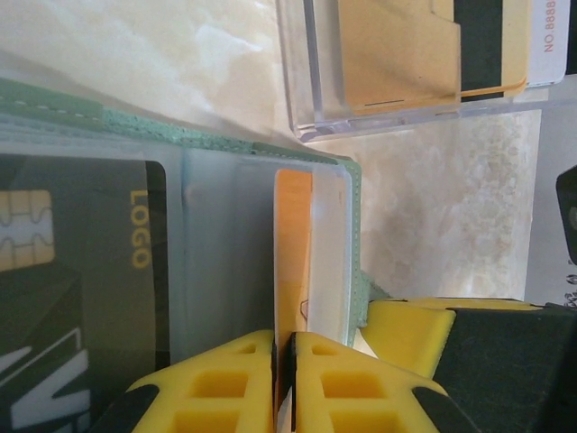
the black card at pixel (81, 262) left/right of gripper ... left
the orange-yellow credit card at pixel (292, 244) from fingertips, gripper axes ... right: 2 mm; up: 27 mm; forward: 9 mm
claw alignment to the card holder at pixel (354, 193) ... right: 27 mm; up: 19 mm
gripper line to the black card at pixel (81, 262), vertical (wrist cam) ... up: 37 mm
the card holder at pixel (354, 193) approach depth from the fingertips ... 63 mm
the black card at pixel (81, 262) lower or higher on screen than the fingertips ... higher
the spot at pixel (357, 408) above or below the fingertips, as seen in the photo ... below
